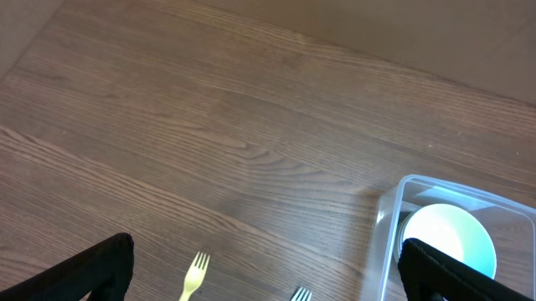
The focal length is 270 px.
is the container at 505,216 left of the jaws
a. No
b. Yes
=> a. No
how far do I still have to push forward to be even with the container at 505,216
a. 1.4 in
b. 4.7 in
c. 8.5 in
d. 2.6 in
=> c. 8.5 in
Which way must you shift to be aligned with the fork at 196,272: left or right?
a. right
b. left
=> b. left
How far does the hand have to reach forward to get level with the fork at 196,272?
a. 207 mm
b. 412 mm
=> a. 207 mm
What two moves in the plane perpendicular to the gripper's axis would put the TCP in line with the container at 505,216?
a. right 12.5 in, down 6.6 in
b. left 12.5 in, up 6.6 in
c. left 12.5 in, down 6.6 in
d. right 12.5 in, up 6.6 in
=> a. right 12.5 in, down 6.6 in
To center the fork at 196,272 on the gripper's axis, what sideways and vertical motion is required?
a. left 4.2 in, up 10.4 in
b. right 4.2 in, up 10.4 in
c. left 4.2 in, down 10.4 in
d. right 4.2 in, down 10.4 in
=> c. left 4.2 in, down 10.4 in
